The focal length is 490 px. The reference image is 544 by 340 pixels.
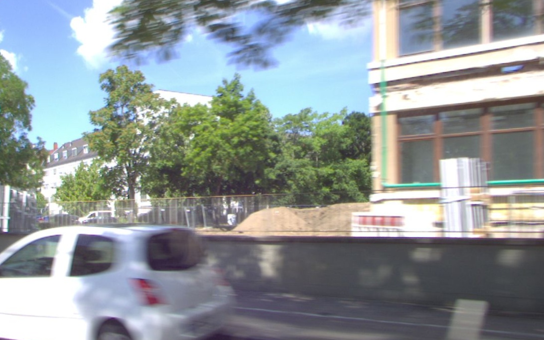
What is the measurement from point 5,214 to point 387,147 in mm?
13339

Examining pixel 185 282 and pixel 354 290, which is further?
pixel 354 290

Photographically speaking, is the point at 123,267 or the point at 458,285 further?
the point at 458,285

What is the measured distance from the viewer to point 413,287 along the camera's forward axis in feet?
26.0

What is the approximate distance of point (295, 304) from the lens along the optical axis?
777 centimetres

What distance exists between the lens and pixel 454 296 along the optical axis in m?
7.72

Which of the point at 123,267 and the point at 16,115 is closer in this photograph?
the point at 123,267

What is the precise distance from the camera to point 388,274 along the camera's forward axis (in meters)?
8.09

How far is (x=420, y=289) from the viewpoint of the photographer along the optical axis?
7.90m

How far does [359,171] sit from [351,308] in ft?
210

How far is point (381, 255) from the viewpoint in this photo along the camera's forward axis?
8.15 meters

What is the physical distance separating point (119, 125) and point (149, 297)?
40328mm

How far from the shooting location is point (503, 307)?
24.5 ft

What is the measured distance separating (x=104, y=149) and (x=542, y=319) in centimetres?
4344

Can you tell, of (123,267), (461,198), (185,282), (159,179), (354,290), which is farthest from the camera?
(159,179)

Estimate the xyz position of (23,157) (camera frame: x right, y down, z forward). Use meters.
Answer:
(-19.97, -1.09, 37.40)

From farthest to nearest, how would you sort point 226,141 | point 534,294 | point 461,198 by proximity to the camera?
1. point 226,141
2. point 461,198
3. point 534,294

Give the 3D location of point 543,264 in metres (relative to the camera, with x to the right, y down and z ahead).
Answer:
(3.64, 1.26, 7.34)

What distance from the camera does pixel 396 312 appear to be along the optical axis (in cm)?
732

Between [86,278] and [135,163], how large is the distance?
41.5 m

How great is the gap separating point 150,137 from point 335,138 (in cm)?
3296

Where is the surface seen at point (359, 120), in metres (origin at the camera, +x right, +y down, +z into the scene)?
(11.80, -6.55, 72.92)

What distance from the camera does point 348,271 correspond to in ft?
27.3
